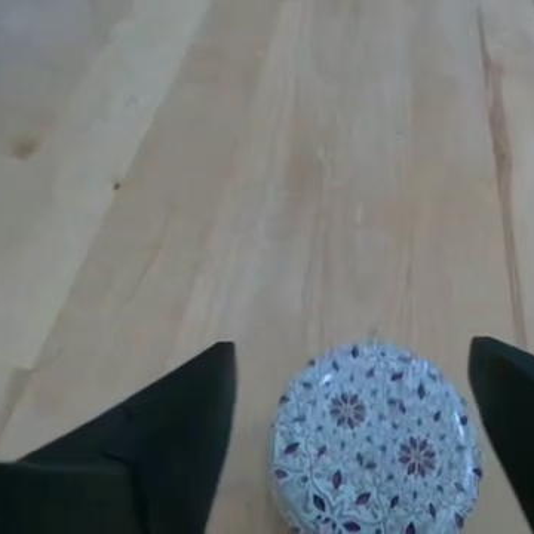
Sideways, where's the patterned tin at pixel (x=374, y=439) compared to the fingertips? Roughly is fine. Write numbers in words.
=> one centimetre to the right
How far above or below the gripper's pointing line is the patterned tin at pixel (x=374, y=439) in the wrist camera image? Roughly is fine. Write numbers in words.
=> four centimetres down
